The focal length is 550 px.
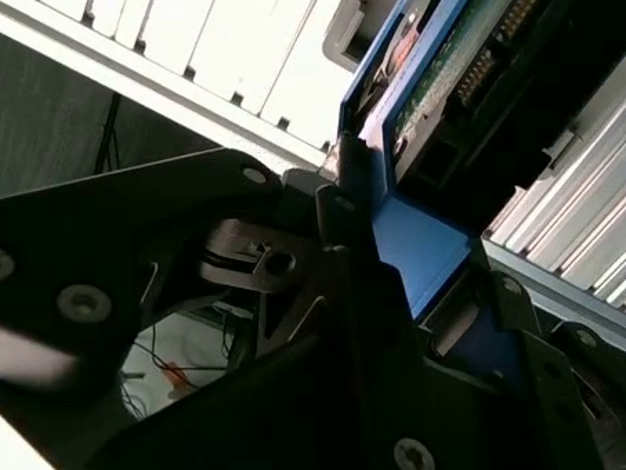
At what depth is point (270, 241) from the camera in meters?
0.108

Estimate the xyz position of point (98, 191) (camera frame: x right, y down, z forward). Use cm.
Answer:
(-3.4, -0.7, 9.1)

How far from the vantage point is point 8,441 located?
0.222ft

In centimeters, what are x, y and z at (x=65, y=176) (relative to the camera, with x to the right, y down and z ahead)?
(-58.7, -14.0, 135.1)

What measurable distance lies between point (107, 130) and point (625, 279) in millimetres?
991

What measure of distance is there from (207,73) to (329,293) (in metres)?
0.361

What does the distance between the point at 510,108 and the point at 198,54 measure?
0.347 m

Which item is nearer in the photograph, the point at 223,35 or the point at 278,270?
the point at 278,270

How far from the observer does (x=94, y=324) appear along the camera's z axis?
7.1 centimetres

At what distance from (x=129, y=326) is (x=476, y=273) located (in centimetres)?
8.2

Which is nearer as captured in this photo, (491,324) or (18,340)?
(18,340)

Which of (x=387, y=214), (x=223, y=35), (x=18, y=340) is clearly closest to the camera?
(x=18, y=340)

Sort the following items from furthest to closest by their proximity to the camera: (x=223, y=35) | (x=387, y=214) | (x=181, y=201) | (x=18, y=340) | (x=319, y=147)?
1. (x=319, y=147)
2. (x=223, y=35)
3. (x=387, y=214)
4. (x=181, y=201)
5. (x=18, y=340)

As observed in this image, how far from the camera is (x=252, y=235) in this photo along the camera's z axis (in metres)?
0.107

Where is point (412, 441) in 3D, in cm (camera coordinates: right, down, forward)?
(1.3, 2.6, 6.8)

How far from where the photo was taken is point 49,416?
6.9 centimetres

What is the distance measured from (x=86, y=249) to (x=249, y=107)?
364 millimetres

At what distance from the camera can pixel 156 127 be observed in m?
1.260

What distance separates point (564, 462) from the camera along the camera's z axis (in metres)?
0.073

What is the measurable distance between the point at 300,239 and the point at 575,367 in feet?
0.211

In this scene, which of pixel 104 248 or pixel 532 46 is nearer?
pixel 104 248

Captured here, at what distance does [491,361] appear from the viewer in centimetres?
10.2

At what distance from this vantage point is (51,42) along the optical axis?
0.416m
